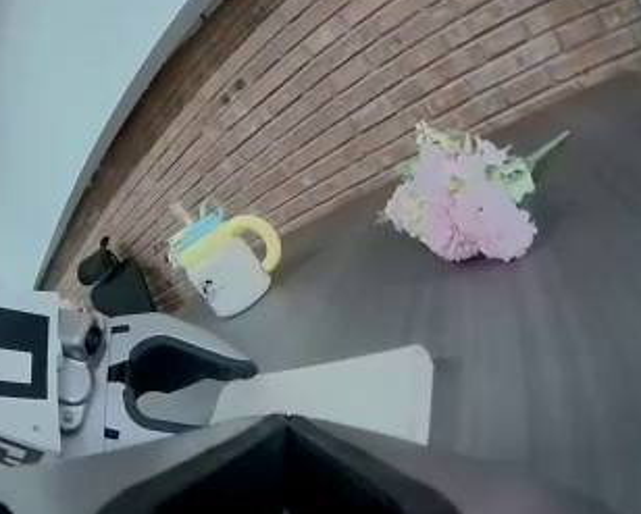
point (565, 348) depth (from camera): 14.5 cm
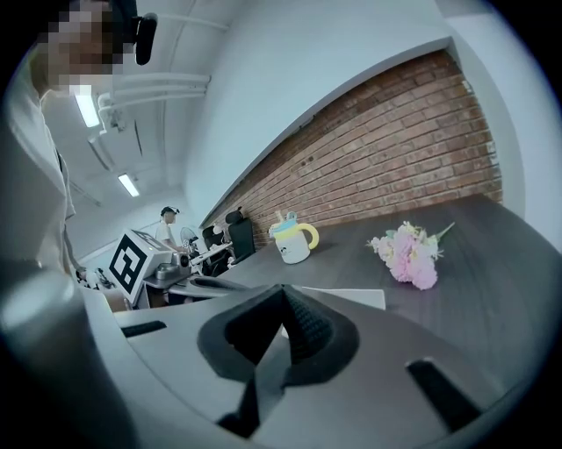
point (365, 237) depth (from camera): 44.4 cm
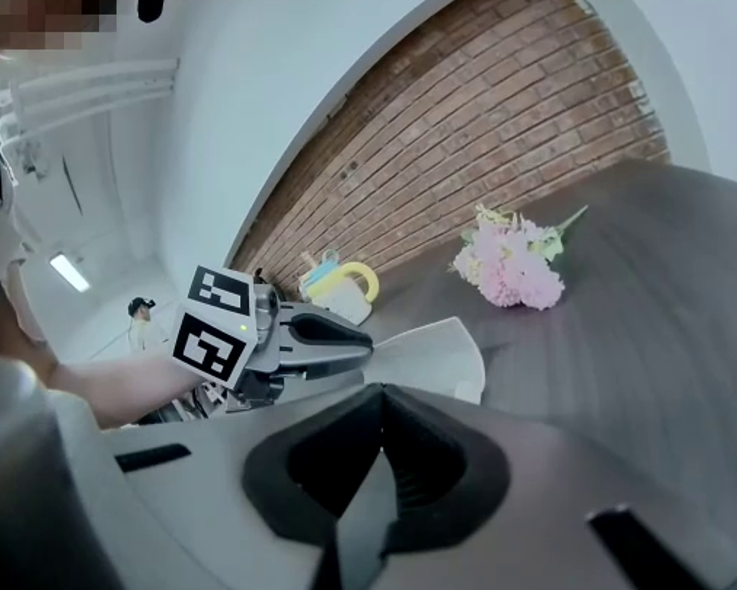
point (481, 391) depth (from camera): 16.8 cm
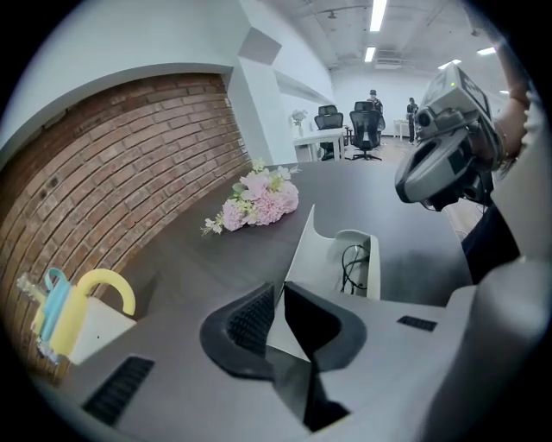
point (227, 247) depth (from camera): 24.3 cm
